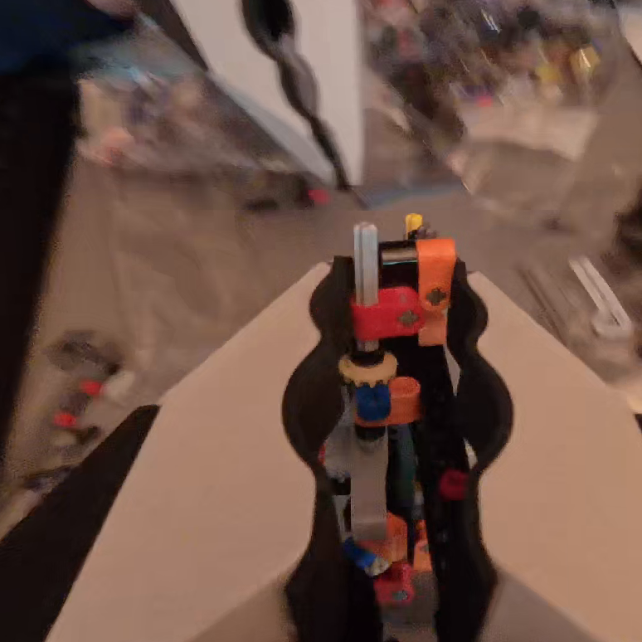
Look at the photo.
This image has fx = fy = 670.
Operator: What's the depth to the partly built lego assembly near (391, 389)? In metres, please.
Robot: 0.142 m
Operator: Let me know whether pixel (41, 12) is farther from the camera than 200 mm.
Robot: yes
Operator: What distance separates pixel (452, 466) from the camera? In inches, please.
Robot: 5.7 in
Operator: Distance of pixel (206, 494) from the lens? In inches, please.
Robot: 3.2 in
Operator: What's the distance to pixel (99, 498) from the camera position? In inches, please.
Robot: 3.2 in
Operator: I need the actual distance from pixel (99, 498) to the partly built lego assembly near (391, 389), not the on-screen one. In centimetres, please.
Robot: 7.3 cm
